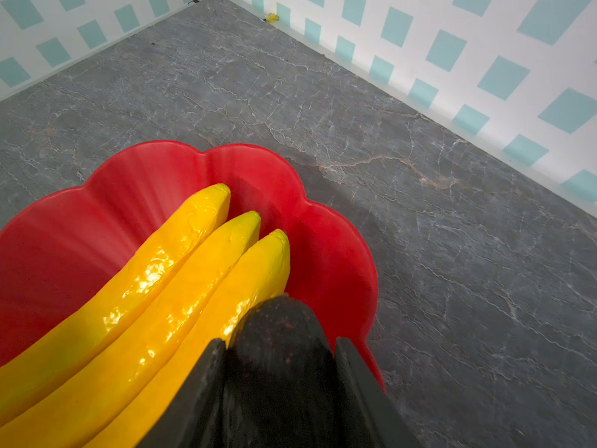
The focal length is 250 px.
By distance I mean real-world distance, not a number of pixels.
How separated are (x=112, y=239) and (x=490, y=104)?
0.379m

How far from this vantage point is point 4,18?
28.5cm

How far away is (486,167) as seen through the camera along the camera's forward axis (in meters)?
0.254

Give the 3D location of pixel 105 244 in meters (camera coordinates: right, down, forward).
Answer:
(-0.150, 0.015, 0.185)

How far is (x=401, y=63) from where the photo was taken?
306mm

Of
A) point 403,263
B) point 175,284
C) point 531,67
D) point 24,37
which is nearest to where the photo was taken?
point 175,284

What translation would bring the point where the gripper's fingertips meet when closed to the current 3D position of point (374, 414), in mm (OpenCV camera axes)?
(24, -8, -37)

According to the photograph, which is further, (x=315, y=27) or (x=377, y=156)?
(x=315, y=27)

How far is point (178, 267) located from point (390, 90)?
32.1 cm

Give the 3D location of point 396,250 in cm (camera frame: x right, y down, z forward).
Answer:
(8.0, 2.0, 21.5)

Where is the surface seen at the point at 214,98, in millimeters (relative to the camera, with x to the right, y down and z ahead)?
(-99, -138, 282)

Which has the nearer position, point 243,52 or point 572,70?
point 572,70

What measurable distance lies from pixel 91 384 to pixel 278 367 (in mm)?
121

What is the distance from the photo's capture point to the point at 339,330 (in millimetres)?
153

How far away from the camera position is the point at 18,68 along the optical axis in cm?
32.1

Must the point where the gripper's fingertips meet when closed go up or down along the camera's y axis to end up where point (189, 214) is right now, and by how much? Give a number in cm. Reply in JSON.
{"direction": "up", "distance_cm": 5.3}

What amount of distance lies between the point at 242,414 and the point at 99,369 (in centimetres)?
11.1

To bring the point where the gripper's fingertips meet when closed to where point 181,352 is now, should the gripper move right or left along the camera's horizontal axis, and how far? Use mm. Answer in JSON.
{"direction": "left", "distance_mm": 58}

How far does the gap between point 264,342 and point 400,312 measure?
5.58 inches

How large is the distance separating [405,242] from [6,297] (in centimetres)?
28.5

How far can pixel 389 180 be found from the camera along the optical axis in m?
0.243

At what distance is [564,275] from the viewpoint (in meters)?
0.213

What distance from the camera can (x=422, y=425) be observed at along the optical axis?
16.8cm

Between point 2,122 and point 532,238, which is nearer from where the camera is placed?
point 532,238

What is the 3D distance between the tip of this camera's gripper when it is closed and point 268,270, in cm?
5.2

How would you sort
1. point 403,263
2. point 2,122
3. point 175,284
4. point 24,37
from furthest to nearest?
point 24,37 > point 2,122 > point 403,263 > point 175,284

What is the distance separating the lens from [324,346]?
0.092 metres
